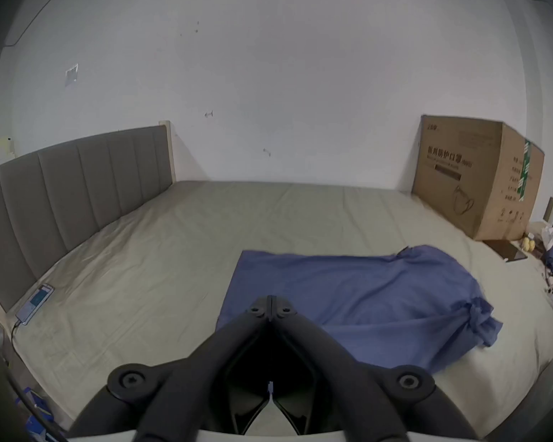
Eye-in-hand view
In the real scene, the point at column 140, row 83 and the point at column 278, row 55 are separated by 0.875 metres, point to point.
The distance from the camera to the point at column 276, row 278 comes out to 0.441 metres.
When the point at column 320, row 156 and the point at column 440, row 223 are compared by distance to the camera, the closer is the point at column 440, row 223.
